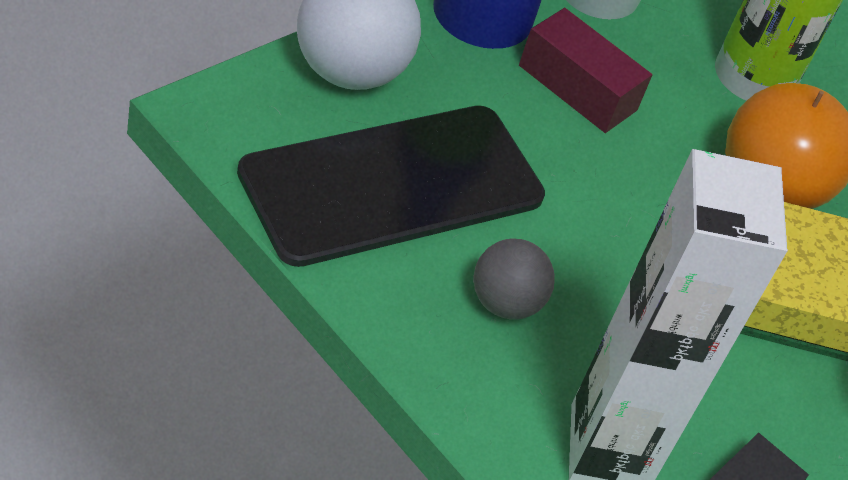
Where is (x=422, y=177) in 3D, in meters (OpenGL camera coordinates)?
(-0.001, 0.033, -0.845)

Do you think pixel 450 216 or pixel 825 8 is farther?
pixel 825 8

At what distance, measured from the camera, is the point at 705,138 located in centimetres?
91.9

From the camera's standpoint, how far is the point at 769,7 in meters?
0.900

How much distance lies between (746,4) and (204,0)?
3.922 feet

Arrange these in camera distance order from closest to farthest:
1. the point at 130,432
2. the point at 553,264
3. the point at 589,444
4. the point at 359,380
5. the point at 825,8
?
the point at 589,444 → the point at 359,380 → the point at 553,264 → the point at 825,8 → the point at 130,432

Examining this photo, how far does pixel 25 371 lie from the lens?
1618mm

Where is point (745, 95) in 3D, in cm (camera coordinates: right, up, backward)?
(18.7, 8.4, -94.4)

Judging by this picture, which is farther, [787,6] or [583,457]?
[787,6]

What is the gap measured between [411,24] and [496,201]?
10.4 centimetres

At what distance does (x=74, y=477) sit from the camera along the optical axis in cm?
155.3

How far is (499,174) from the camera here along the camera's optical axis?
858 mm

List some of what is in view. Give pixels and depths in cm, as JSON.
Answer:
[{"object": "phone", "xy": [388, 184], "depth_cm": 83.7}, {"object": "box", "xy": [678, 316], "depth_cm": 65.3}]

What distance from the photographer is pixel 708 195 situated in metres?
0.627

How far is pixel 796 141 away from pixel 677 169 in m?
0.076

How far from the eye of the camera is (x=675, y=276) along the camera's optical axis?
635mm

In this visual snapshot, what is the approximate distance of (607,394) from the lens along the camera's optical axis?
0.707 m

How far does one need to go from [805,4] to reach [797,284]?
0.168 meters
